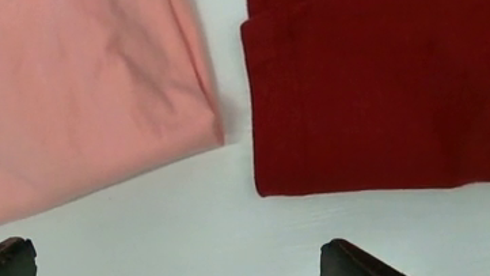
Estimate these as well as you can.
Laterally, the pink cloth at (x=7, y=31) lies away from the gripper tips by 96 mm left.
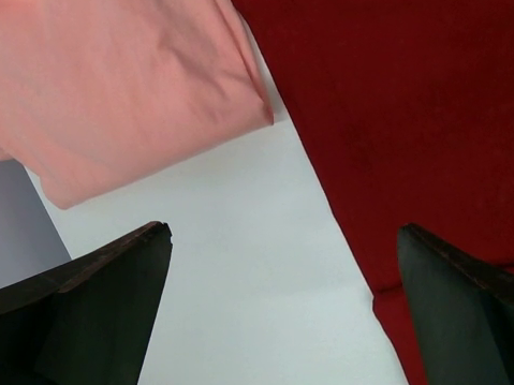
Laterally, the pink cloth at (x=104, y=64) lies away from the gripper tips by 106 mm left.
